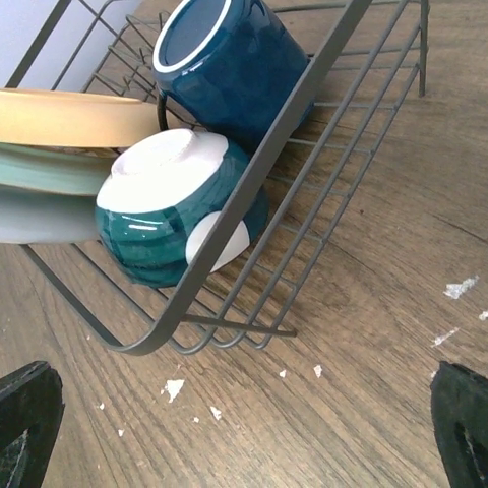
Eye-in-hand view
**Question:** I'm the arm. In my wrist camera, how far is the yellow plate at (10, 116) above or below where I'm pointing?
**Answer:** Up: 38 millimetres.

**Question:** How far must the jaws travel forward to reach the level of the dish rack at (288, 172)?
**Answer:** About 220 millimetres.

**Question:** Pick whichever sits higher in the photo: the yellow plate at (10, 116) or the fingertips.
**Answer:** The yellow plate at (10, 116).

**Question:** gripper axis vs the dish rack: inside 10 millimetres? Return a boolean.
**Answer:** False

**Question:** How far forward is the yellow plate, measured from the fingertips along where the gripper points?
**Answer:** About 197 millimetres.

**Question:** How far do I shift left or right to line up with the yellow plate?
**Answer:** Left: 156 millimetres.

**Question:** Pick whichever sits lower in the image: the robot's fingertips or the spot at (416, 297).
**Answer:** The robot's fingertips.

